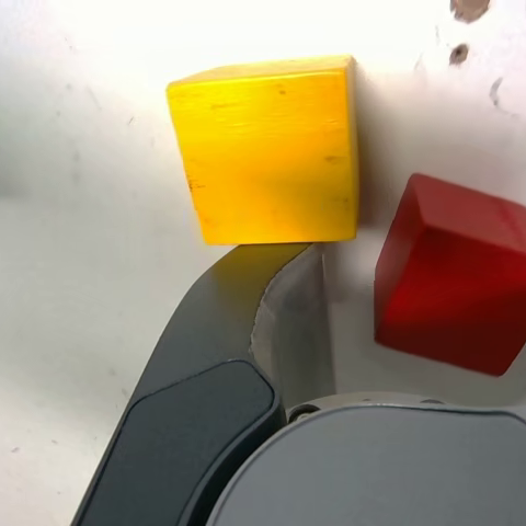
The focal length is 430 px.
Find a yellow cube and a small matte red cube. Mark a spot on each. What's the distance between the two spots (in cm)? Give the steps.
Yellow cube: pixel (265, 130), depth: about 9.7 cm
Small matte red cube: pixel (470, 273), depth: about 10.9 cm
Difference across the image: about 6.0 cm
Depth difference = 10.9 - 9.7 = 1.2 cm
Total distance = sqrt(difference across the image^2 + depth difference^2) = sqrt(6.0^2 + 1.2^2) = 6.1 cm
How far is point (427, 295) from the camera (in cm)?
11.4
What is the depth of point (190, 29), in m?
0.123
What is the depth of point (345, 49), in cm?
12.1
